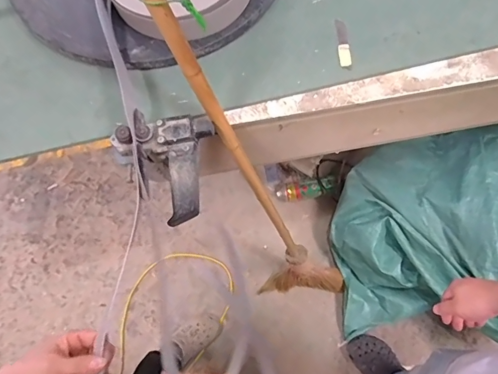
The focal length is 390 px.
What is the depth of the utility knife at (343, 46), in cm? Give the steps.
Opposite edges: (338, 19), (346, 68)
True span across the line of sight ~ 8.4 cm
Apparent span = sqrt((346 - 338)**2 + (68 - 19)**2) = 50 px
Depth = focal length * true span / apparent span = 390 * 8.4 / 50 = 65.5 cm
